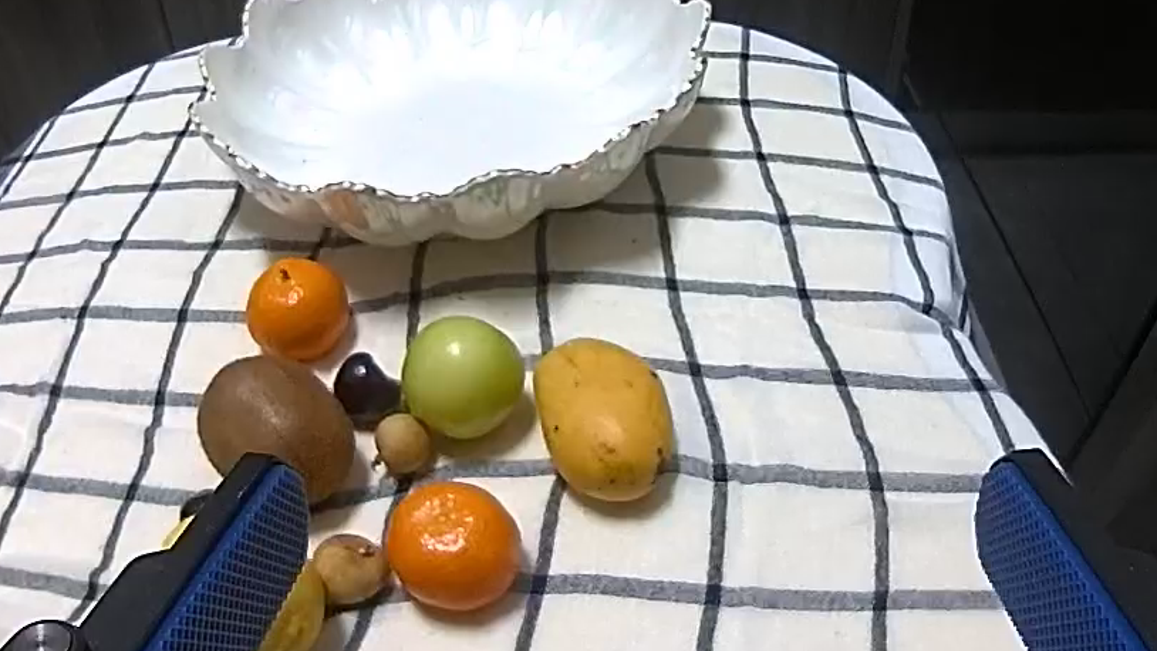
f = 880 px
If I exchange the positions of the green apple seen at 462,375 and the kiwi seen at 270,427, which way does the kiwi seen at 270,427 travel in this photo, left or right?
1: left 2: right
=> 2: right
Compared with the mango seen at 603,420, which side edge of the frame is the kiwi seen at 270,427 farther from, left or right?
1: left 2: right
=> 2: right
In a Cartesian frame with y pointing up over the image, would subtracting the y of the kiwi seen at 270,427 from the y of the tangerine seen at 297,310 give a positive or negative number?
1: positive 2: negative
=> 1: positive
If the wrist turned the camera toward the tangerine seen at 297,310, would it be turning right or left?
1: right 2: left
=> 2: left
